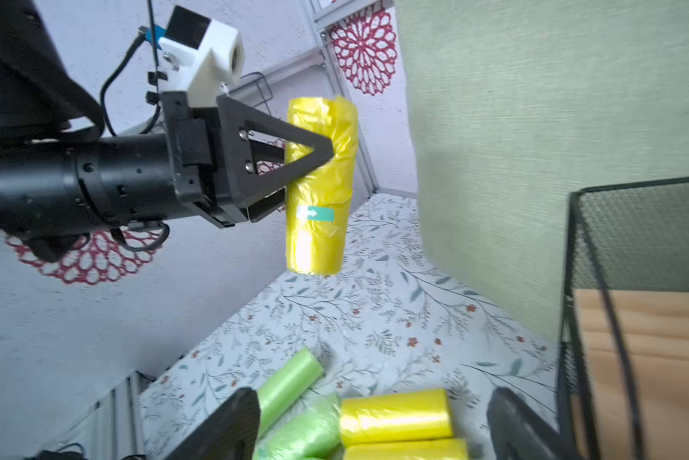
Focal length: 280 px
* **foreground pick, the green roll near (291, 380) vs the yellow roll near (399, 416):** the yellow roll
* **the yellow roll near (399, 416) len:** 0.130 metres
